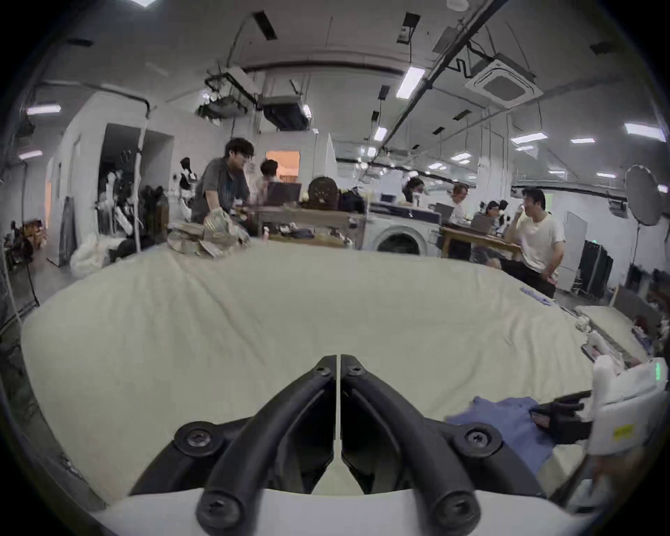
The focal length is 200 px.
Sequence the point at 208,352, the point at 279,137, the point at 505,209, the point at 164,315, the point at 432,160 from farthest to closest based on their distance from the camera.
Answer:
the point at 432,160 > the point at 279,137 > the point at 505,209 > the point at 164,315 > the point at 208,352

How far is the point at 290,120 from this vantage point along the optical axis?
4429mm

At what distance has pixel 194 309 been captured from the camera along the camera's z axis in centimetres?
32.7

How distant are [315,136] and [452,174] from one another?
5.43m

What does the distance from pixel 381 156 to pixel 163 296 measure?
8205mm

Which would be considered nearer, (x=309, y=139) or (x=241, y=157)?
(x=241, y=157)

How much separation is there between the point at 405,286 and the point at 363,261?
25.8 centimetres

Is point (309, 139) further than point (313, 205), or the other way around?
point (309, 139)

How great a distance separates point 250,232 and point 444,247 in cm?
163.5

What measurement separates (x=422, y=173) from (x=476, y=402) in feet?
27.59

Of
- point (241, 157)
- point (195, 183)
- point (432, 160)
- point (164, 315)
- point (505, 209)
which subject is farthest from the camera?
point (432, 160)

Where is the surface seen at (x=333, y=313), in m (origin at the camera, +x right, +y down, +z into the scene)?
(-0.004, 0.092, 0.401)

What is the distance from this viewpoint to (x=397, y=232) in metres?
1.39

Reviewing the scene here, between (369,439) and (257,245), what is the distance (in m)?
0.90

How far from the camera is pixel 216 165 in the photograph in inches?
50.25

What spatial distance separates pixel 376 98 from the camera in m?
5.18

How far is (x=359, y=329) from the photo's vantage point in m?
0.36

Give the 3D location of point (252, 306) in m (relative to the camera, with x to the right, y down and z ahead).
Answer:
(-0.169, 0.077, 0.382)

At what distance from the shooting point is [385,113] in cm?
552.5

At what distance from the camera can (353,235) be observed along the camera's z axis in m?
1.62

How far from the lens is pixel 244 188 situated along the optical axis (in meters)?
1.60

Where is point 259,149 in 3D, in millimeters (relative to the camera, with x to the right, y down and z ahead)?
(-2348, -3715, 5201)

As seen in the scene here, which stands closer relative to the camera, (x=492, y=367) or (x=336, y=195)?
(x=492, y=367)
